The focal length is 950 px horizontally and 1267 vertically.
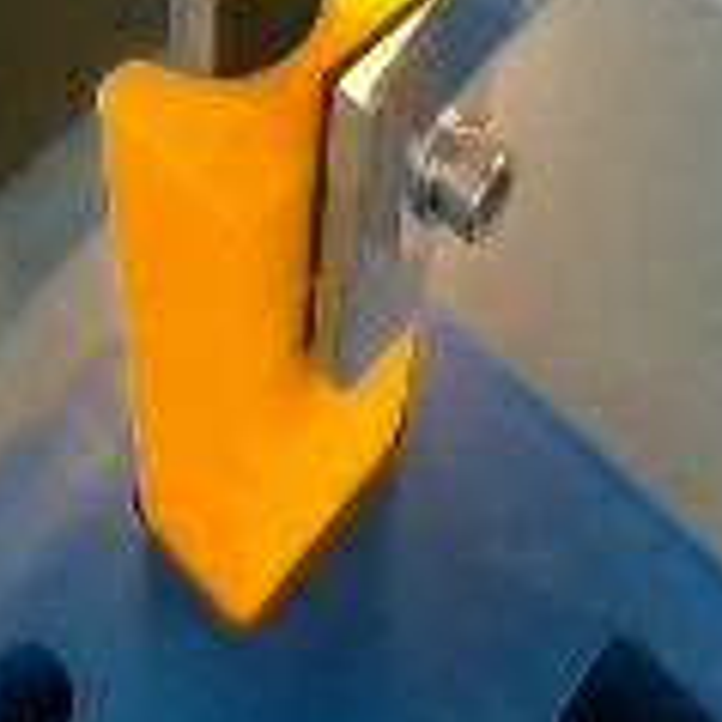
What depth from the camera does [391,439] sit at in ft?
0.63

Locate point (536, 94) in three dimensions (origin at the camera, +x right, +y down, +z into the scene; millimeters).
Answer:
(56, -64, 322)

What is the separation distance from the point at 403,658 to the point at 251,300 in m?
0.07

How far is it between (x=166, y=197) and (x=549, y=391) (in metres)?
0.16

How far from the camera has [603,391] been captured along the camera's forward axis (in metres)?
0.27

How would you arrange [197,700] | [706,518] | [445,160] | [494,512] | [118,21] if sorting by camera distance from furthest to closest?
[118,21] → [706,518] → [494,512] → [197,700] → [445,160]

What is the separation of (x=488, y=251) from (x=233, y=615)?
14.2 cm

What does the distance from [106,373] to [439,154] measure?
0.348 feet

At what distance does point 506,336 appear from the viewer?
0.900 ft

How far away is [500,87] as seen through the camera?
1.056 ft

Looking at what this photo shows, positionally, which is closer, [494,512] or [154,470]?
[154,470]

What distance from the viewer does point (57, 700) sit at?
0.580ft

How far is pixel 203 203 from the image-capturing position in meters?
0.12

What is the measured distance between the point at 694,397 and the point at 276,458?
0.506 feet

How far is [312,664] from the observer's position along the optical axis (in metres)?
0.17

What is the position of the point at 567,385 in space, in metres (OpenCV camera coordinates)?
(0.056, 0.006, 0.269)

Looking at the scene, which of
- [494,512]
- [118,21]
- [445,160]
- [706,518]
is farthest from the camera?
[118,21]

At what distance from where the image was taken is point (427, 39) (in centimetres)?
11.5

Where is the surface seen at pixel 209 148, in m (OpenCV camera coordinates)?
(-0.020, -0.021, 0.126)

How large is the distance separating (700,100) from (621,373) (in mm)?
92

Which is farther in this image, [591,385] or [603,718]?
[591,385]

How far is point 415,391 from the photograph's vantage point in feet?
0.67

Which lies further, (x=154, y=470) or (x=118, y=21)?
(x=118, y=21)
